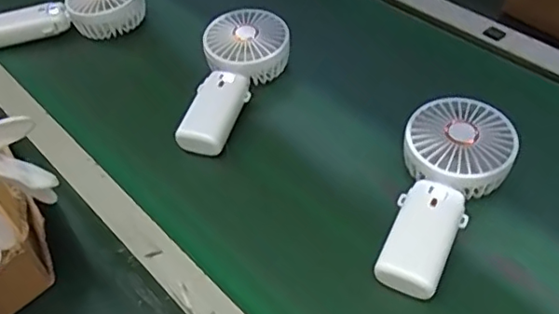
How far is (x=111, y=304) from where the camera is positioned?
0.414m

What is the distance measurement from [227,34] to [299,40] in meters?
0.127

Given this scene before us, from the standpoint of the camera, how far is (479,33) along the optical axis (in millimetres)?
650

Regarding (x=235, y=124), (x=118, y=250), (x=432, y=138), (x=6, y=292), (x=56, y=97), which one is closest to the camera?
(x=6, y=292)

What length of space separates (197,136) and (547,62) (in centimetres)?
36.7

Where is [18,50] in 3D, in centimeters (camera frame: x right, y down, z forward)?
(-30.7, -12.5, 66.9)

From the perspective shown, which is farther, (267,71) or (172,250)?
(267,71)

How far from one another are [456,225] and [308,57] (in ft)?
0.961

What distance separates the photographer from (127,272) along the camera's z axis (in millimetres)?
428

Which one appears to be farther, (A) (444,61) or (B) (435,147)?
(A) (444,61)

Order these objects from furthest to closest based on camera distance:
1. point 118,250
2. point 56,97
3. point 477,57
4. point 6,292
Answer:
point 56,97 → point 477,57 → point 118,250 → point 6,292

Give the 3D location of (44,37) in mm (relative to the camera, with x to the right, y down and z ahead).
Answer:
(-275, -139, 668)

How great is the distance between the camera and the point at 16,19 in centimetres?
65.7

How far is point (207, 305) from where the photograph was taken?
0.420 metres

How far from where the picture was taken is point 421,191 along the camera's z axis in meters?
0.468

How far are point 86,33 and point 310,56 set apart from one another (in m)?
0.262

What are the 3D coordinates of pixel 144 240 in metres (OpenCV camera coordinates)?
(-0.105, 0.066, 0.452)

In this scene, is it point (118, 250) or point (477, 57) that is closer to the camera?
point (118, 250)

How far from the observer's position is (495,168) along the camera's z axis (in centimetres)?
46.7

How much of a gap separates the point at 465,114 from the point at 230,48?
0.240 m

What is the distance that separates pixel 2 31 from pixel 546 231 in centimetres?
58.7

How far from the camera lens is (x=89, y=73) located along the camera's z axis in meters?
0.725

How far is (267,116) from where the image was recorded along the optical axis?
0.571 m
